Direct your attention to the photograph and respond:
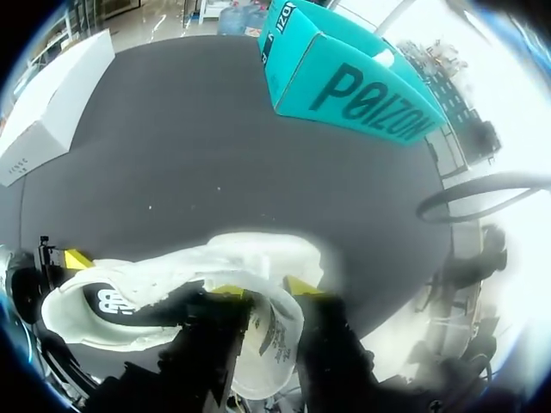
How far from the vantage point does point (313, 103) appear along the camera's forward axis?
243mm

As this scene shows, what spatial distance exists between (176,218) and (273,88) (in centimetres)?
24.8

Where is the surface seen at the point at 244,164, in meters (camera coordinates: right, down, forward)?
(-0.032, -0.057, 0.232)

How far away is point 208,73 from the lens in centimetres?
24.9

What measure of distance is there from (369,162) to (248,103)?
24.7 cm

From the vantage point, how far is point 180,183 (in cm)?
20.3

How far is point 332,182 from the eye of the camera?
26.7cm

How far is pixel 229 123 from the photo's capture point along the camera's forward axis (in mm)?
238

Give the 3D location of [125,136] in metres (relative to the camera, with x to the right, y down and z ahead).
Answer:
(-0.212, -0.106, 0.188)

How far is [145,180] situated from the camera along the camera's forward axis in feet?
0.622

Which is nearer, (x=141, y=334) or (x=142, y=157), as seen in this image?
(x=141, y=334)

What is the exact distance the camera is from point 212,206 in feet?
0.686

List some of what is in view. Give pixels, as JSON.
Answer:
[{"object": "white tongue", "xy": [274, 330]}]

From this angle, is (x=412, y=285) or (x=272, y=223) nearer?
(x=272, y=223)

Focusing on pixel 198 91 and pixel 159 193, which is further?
pixel 198 91

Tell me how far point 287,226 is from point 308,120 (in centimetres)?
18.7

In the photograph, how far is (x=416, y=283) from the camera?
0.971ft

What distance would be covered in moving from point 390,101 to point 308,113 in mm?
151
